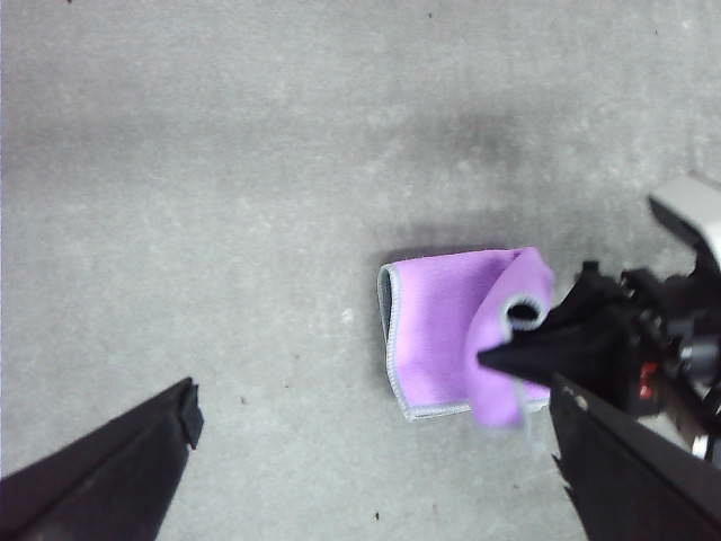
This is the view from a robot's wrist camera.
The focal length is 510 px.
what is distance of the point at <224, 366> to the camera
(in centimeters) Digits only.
32.5
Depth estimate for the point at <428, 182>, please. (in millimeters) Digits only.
380
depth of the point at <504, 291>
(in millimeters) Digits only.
308
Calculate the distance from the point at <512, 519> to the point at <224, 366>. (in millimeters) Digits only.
247
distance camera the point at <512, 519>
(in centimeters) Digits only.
39.3
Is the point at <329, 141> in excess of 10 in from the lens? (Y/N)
Y
